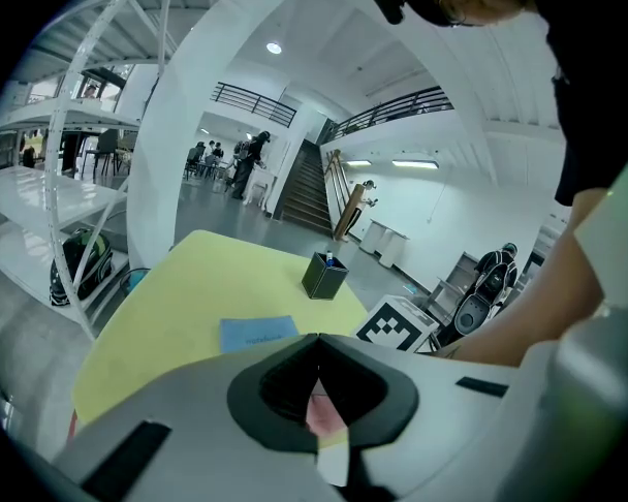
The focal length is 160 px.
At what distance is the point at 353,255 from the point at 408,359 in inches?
113.03

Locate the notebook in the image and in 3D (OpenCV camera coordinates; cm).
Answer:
(257, 332), at (-10.7, 15.2, 26.5)

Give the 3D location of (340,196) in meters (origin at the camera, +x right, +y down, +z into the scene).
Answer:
(0.630, -1.311, 3.638)

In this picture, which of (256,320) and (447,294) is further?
(447,294)

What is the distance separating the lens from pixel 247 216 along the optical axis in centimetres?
235.1

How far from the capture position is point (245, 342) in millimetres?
236

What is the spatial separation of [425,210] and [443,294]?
1736 mm

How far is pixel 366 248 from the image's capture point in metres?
3.533

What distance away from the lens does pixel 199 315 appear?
0.806 ft

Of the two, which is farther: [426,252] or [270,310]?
[426,252]

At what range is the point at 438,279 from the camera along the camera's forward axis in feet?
7.970

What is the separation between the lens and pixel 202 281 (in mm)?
323

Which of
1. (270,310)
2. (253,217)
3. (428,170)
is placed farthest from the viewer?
(428,170)

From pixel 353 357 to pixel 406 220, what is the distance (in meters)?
3.746

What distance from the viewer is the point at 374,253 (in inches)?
143.26

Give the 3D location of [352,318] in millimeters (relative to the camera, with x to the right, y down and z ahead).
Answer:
(117, 204, 441)

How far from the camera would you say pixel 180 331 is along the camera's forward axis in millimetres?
199

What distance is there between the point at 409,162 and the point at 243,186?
11.551ft
